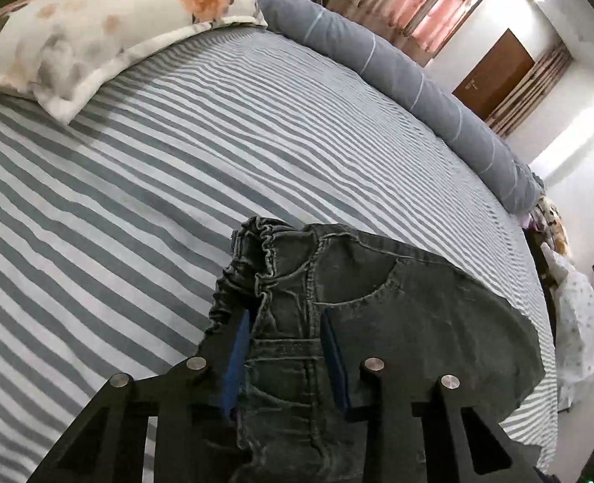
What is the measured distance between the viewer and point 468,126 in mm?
697

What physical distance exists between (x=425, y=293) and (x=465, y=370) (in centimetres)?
11.0

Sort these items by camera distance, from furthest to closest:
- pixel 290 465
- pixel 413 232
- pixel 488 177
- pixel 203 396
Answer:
pixel 488 177
pixel 413 232
pixel 290 465
pixel 203 396

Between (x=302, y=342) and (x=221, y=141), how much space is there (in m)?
0.174

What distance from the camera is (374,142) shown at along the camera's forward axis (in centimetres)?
37.4

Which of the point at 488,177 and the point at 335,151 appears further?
the point at 488,177

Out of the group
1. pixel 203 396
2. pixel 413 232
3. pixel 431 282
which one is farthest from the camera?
pixel 413 232

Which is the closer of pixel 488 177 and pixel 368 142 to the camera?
pixel 368 142

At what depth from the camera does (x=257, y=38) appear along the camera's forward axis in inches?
17.71

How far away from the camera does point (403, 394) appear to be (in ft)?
0.196

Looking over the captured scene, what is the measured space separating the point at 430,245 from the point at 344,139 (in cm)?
17.5

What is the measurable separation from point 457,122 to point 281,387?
3.039 ft

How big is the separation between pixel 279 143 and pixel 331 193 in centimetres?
7.2

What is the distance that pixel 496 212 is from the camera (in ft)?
2.225

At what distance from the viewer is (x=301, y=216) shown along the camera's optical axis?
207 mm

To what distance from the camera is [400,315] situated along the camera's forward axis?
0.661ft

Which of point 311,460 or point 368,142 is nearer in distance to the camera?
point 311,460

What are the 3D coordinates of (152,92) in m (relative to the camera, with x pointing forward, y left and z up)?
(0.203, 0.144, 0.153)

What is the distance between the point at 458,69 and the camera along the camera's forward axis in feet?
7.501

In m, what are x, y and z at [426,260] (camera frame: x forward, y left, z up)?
(0.247, -0.136, -0.019)

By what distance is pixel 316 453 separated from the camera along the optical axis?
108 mm

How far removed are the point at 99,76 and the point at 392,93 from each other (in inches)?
29.78

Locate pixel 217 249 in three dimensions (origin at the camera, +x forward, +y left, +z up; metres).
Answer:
(0.158, 0.049, -0.005)
